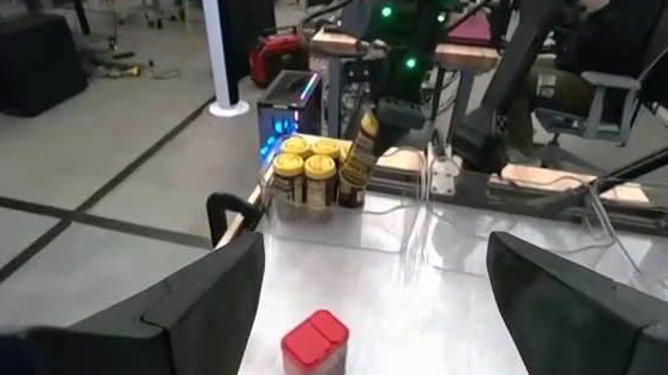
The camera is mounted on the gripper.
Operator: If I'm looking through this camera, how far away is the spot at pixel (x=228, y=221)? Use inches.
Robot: ~27.4 inches
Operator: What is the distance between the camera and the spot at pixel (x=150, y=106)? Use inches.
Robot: ~121.4 inches
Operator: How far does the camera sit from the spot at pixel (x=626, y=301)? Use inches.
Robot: ~2.5 inches
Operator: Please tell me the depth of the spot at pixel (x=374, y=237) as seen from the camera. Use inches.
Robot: ~25.3 inches
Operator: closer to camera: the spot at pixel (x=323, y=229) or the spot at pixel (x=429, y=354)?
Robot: The spot at pixel (x=429, y=354)
